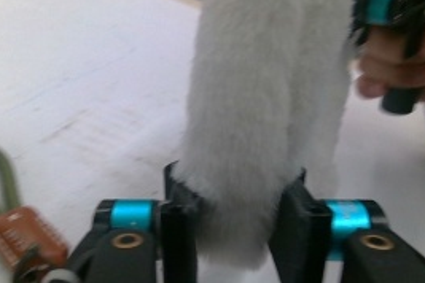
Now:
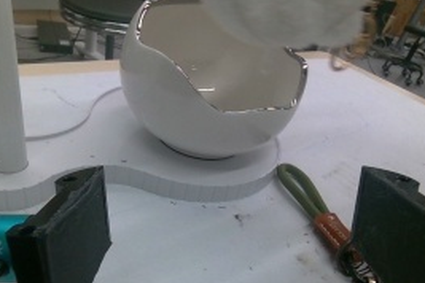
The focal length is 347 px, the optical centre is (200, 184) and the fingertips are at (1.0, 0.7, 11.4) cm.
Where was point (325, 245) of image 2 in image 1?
[5, 267]
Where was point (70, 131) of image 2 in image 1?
out of view
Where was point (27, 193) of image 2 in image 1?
out of view
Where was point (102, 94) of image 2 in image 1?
out of view
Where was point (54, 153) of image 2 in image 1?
out of view
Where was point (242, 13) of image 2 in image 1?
out of view
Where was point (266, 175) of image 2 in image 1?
out of view
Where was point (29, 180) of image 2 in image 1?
out of view
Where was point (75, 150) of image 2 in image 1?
out of view
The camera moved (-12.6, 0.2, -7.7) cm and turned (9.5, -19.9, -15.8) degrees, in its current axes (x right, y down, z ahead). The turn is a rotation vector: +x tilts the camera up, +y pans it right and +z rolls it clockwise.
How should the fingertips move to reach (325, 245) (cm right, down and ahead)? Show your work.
Match in image 1: (5, 267)
Lens distortion: small
With the camera's turn undone = (5, 267) rotated by (-9.5, 19.9, 15.8) degrees = (116, 279)
Disparity in x = 116 - 325 = -209 px
Pixels from centre = 116 - 200 = -84 px
Depth = (focal length · move right - pixels from centre · move ahead) / disparity = (347 · (-12.6) - (-84) · (-7.7)) / (-209) = (-4372.2 - 646.8) / (-209) = -5019 / (-209) = 24.0 cm
Right of the camera = (x - centre x) · depth / focal length = (325 - 200) · 24.0 / 347 = 8.6 cm
Down from the camera = (y - centre y) · depth / focal length = (245 - 184) · 24.0 / 347 = 4.2 cm
From the fingertips = (right, down, depth) - fingertips = (8.6, 4.2, 24.0) - (1.0, 0.7, 11.4) = (7.6, 3.5, 12.6) cm
Between the fingers? no
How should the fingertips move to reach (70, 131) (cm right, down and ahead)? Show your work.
Match in image 1: out of view, so can't triangulate
Depth by eye ≈ 26.3 cm
Right of the camera = (x - centre x) · depth / focal length = (70 - 200) · 26.3 / 347 = -9.9 cm
Down from the camera = (y - centre y) · depth / focal length = (131 - 184) · 26.3 / 347 = -4.0 cm
From the fingertips = (right, down, depth) - fingertips = (-9.9, -4.0, 26.3) - (1.0, 0.7, 11.4) = (-10.9, -4.7, 14.9) cm
Between the fingers? no
